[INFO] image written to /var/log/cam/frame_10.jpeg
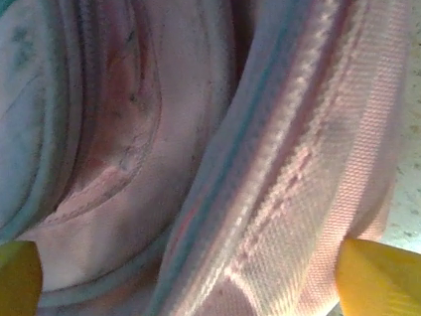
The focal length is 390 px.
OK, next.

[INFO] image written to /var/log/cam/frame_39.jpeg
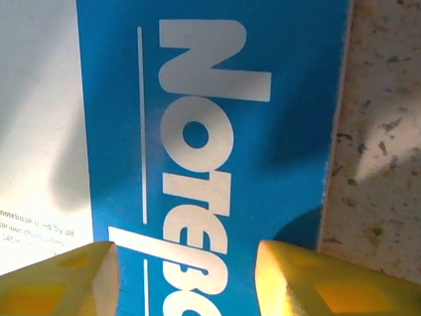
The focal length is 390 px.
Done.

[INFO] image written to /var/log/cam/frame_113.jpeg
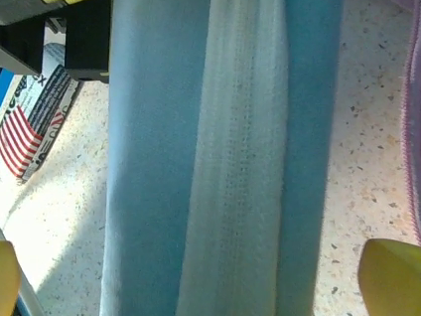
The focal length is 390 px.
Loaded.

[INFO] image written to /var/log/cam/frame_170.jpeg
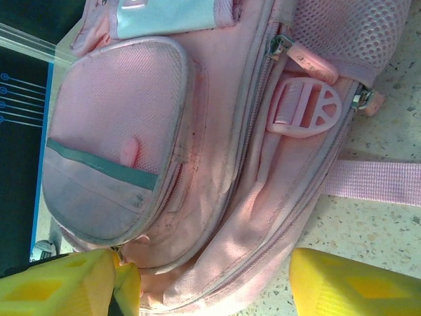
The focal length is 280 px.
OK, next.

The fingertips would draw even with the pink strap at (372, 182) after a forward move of 0.086 m.
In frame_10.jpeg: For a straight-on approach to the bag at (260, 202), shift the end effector 0.014 m to the right and 0.024 m up.
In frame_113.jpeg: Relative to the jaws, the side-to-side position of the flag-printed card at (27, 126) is 0.158 m to the left.
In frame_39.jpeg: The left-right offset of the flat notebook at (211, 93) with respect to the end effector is 0.005 m to the right.
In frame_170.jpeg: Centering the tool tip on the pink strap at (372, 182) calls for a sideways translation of 0.112 m to the right.
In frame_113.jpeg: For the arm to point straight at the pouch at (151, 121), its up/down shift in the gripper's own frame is 0.030 m up.
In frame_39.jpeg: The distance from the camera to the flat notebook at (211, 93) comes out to 0.086 m.
